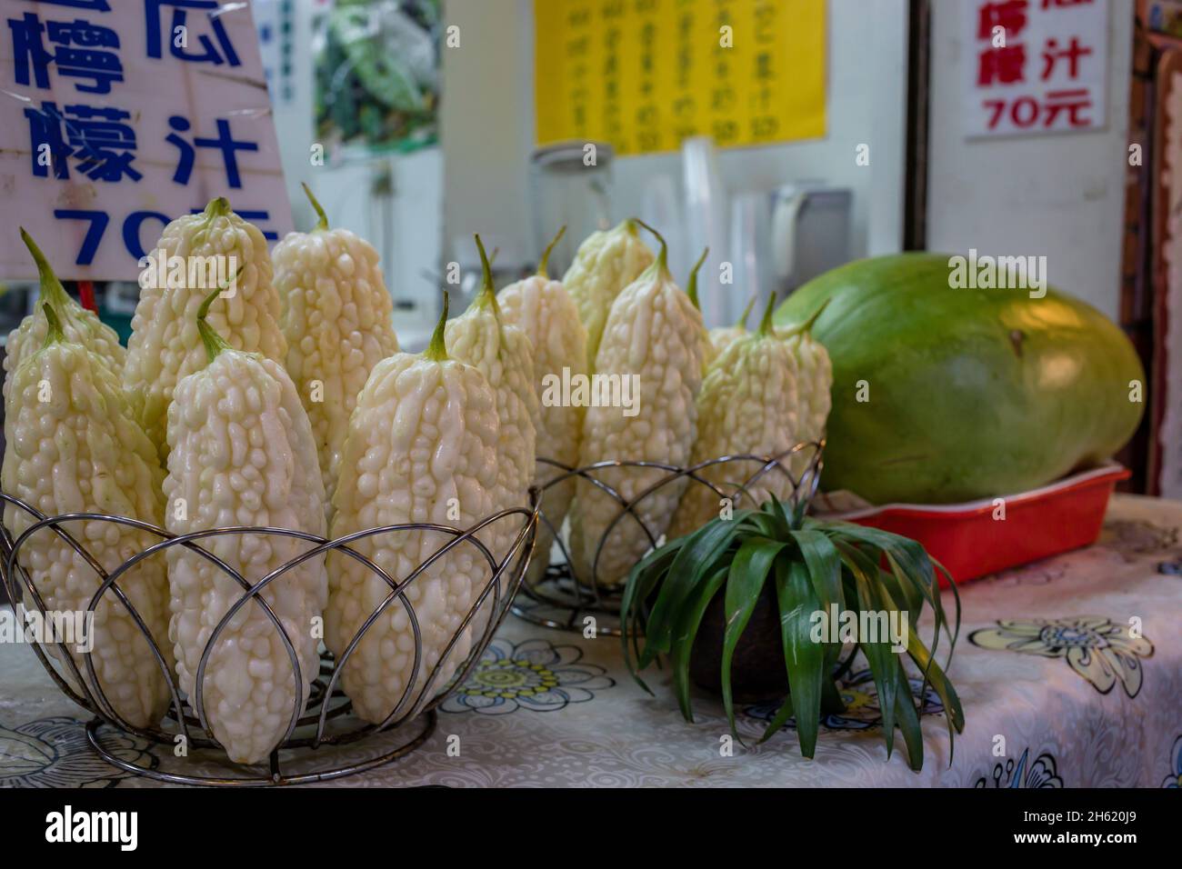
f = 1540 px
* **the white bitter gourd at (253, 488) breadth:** 3.1 inches
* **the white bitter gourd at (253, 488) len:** 9.1 inches
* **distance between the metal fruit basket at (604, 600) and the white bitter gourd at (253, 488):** 14.1 inches
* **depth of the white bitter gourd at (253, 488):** 29.6 inches
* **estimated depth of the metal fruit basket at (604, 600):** 41.4 inches
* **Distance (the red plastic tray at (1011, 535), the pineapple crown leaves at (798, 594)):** 15.4 inches
